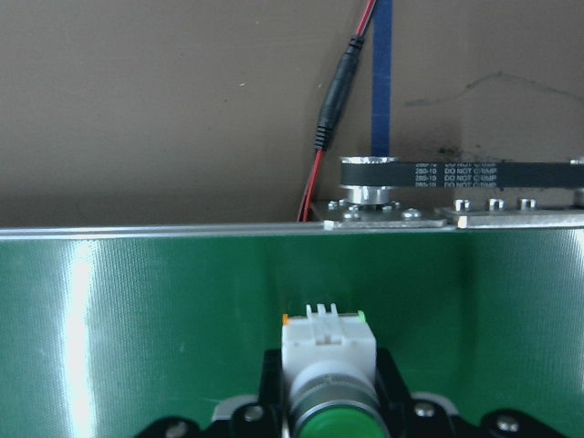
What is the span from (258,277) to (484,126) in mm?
153

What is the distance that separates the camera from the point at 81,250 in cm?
15.6

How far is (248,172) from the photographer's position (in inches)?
8.74

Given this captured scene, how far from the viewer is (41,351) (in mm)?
161

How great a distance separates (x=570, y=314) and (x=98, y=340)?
0.624 feet

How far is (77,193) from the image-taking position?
0.710 feet

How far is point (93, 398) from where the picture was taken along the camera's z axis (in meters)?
0.165

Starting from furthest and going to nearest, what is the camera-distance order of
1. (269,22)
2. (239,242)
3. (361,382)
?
(269,22), (239,242), (361,382)

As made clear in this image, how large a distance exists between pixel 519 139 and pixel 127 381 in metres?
0.228

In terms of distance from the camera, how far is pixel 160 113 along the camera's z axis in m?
0.214

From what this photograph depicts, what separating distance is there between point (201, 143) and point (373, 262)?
11.1 cm

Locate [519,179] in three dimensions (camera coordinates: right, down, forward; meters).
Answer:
(0.090, -0.016, 0.170)

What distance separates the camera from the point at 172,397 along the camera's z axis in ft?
0.547

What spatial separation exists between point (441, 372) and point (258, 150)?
135mm

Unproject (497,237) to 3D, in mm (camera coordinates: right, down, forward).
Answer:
(79, 8, 166)

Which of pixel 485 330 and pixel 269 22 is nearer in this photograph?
pixel 485 330

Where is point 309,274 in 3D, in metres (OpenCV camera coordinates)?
(0.005, 0.022, 0.163)

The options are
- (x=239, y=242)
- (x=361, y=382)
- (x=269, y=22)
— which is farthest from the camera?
(x=269, y=22)

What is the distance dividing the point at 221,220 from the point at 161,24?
102 mm

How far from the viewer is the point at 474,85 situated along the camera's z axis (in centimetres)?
22.5

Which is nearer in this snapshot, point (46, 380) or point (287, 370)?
point (287, 370)

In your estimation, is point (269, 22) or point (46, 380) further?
point (269, 22)

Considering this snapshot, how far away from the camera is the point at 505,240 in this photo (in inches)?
6.54
